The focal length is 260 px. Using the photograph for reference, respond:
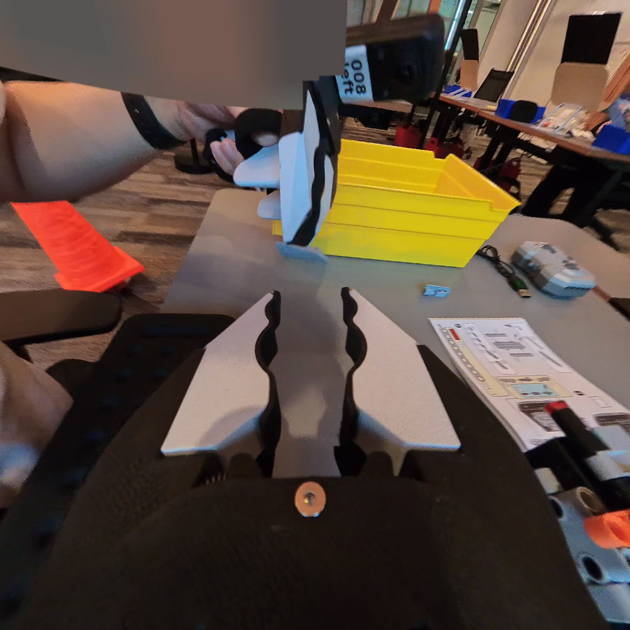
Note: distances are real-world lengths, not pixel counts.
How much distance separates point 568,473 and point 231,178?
0.950 feet

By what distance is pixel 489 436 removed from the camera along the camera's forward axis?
0.213 feet

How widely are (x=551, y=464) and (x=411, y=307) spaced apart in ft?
0.724

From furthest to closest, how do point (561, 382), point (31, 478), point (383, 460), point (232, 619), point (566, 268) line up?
point (566, 268), point (561, 382), point (31, 478), point (383, 460), point (232, 619)

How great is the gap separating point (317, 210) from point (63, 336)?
0.371 m

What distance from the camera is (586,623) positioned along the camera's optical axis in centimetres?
4.0

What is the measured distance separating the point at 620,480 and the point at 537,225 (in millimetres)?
636

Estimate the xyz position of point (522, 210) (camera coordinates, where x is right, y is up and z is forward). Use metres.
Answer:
(2.032, 1.022, 2.592)

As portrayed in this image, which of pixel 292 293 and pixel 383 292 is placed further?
pixel 383 292

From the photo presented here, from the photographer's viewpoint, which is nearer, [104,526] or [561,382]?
[104,526]

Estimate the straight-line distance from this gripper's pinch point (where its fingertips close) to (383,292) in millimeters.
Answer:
197

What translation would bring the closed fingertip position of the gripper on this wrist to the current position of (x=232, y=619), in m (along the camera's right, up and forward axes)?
(-0.010, -0.057, -0.116)

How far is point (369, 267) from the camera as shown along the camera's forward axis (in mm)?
364

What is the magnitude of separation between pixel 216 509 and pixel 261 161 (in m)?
0.196

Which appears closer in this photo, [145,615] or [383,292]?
[145,615]

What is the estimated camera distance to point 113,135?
0.244 m

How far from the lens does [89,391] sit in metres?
0.178

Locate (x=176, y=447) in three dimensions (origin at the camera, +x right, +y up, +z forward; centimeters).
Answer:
(-3.3, -3.2, 6.3)

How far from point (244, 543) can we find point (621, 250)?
360.5 centimetres

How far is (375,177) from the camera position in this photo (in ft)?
1.566

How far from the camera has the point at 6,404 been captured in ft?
0.574

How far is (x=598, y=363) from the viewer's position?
0.942 ft

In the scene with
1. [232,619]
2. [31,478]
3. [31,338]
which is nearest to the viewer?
[232,619]

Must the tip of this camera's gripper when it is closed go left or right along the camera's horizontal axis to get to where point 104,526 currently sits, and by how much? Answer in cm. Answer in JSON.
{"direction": "left", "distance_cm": 3.8}

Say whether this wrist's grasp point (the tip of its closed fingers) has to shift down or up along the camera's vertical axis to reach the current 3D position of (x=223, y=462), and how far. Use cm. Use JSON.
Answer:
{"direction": "down", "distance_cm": 4.9}

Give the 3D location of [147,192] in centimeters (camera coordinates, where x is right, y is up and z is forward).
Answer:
(-126.3, 92.7, 199.3)

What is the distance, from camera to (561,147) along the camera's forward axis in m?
1.668
